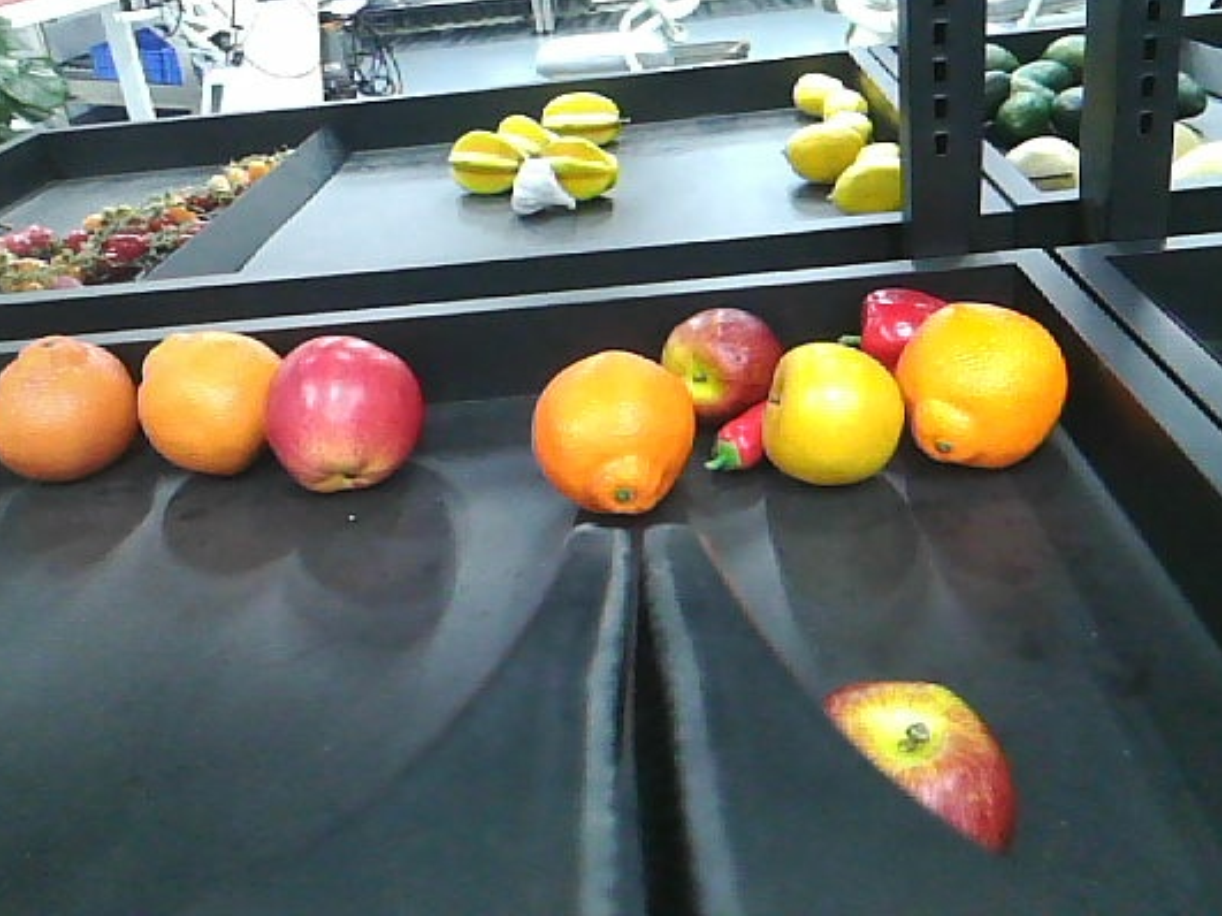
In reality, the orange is 92 mm wide.
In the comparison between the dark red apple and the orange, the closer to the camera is the dark red apple.
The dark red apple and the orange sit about 299 mm from each other.
